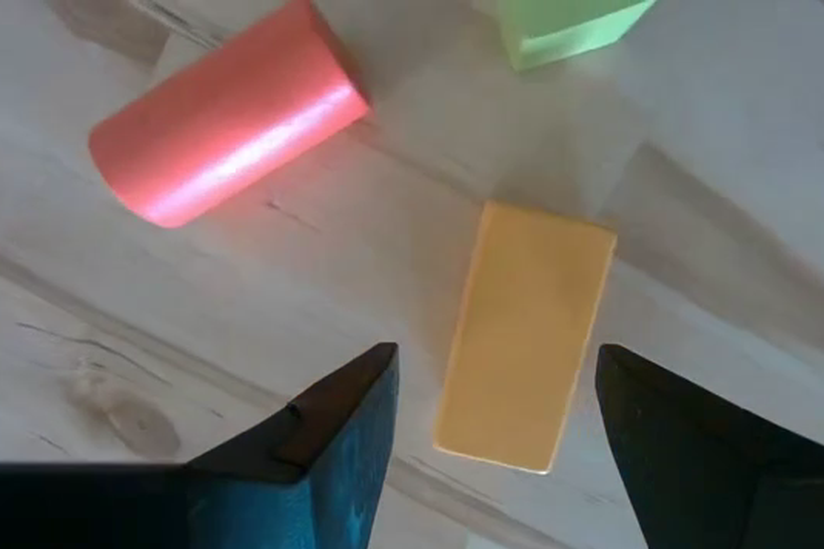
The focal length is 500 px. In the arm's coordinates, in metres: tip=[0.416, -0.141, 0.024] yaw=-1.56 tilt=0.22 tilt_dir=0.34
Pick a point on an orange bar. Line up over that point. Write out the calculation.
Orange bar: pixel (522, 335)
Going straight down, the gripper lands at: (506, 360)
Offset right in the image ~ 0.004 m
Offset up in the image ~ 0.006 m
Image right, in the arm's axes = (cos(yaw), sin(yaw)) = (cos(-1.56), sin(-1.56)) = (0.011, -1.000)
Image up, in the arm's axes = (-sin(yaw), cos(yaw)) = (1.000, 0.011)
Move = offset right * image right + offset up * image up = 0.004 * (0.011, -1.000) + 0.006 * (1.000, 0.011) = (0.006, -0.004) m
Target = tip + move = (0.416, -0.141) + (0.006, -0.004) = (0.422, -0.145) m
Length of the move = sqrt(0.006**2 + (-0.004)**2) = 0.007 m
Lined up before the move (within 0.02 m)? 0.007 < 0.02, so yes
